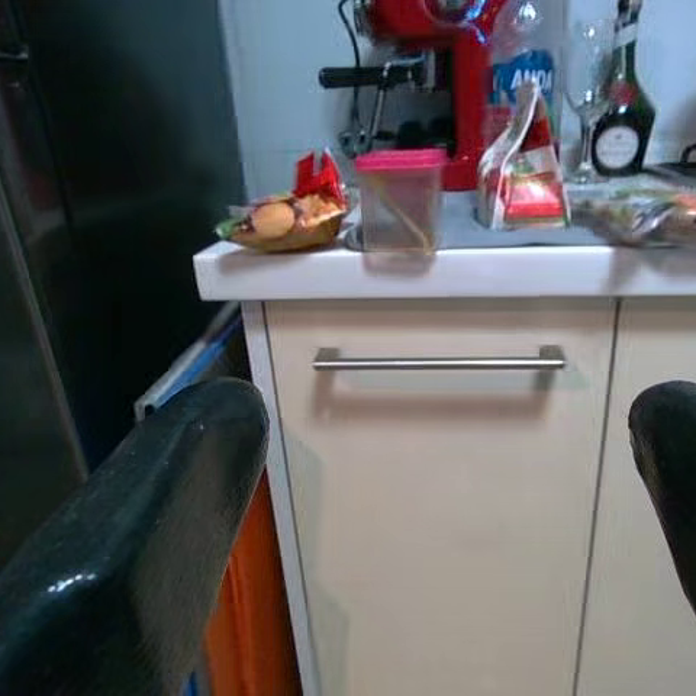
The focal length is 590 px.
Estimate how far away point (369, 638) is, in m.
0.692
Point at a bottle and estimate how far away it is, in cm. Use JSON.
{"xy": [521, 36], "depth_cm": 66.3}
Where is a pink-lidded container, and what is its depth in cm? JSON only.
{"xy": [398, 180], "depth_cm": 44.1}
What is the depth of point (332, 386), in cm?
54.5
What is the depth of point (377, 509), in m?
0.603
